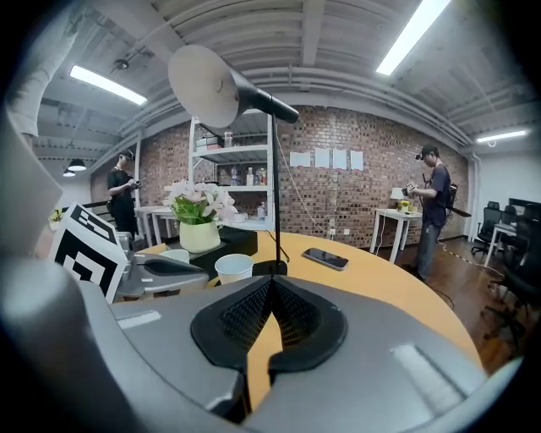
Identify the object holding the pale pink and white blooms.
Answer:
It is a pale, cream-coloured flower pot or vase.
How far does the camera sit from the phone seen at (325, 258)? A rough figure will do.
Answer:
39 cm
Tell me the distance from the camera to pixel (263, 187). A rough figure will do.
Answer:
124 cm
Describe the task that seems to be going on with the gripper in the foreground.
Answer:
The gripper seems to be gripping or adjusting a lamp by its thin dark stand.
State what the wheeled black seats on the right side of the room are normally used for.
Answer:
They are office chairs, normally used for sitting at a desk.
